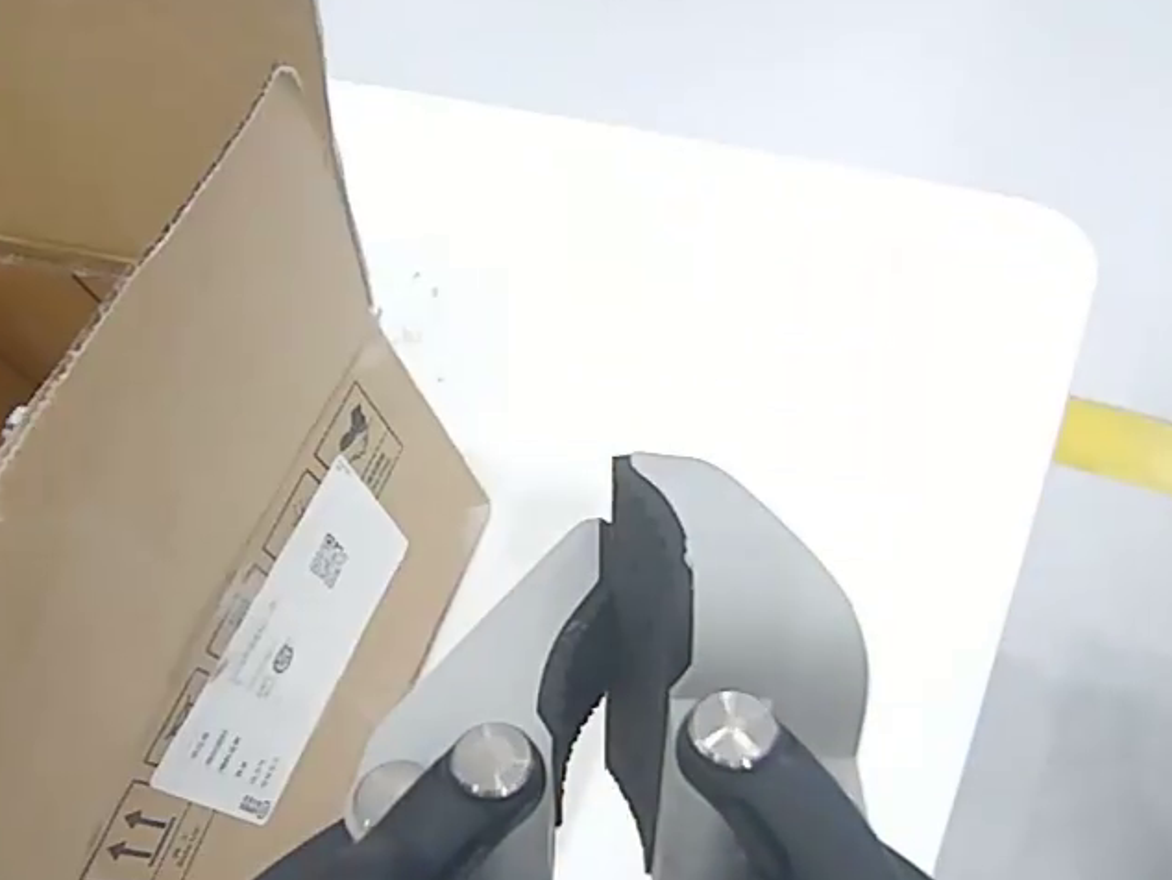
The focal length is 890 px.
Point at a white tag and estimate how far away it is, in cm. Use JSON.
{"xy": [257, 712], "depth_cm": 31.0}
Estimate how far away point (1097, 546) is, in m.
1.048
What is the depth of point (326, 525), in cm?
31.7
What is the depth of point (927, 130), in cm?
134.8
